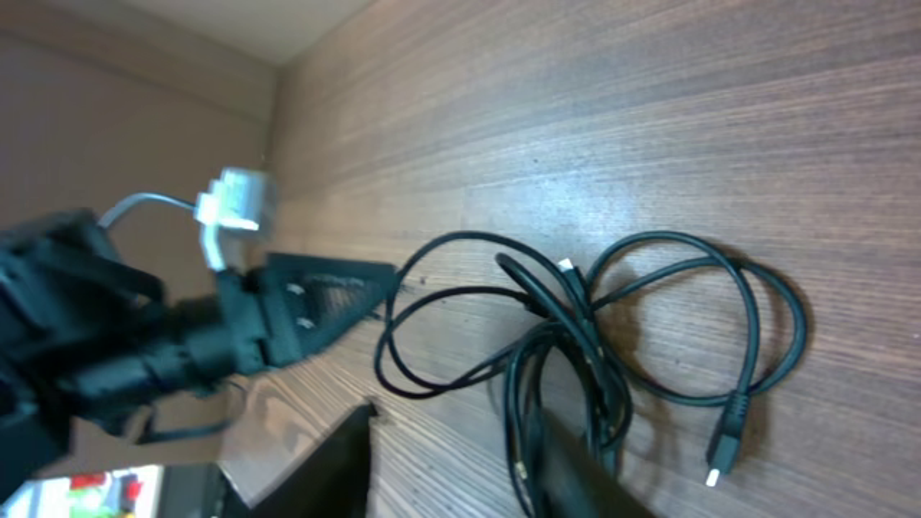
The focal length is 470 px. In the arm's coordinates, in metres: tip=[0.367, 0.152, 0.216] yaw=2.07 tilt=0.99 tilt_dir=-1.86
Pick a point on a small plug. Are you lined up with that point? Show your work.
Small plug: pixel (724, 448)
Where the gripper would land if lowered vertically: (765, 386)
Error right in the picture: about -0.019 m
Error up in the picture: about -0.032 m
Picture right, in the arm's axes = (cos(yaw), sin(yaw)) = (cos(2.07), sin(2.07)) = (-0.479, 0.878)
Picture up, in the arm's axes = (-sin(yaw), cos(yaw)) = (-0.878, -0.479)
Move = error right * picture right + error up * picture up = -0.019 * (-0.479, 0.878) + (-0.032) * (-0.878, -0.479) = (0.037, -0.001) m
Target = tip + move = (0.367, 0.152) + (0.037, -0.001) = (0.404, 0.151) m
Length of the move = sqrt(0.037^2 + (-0.001)^2) = 0.037 m
Lined up (within 0.02 m)? 0.037 >= 0.02, so no
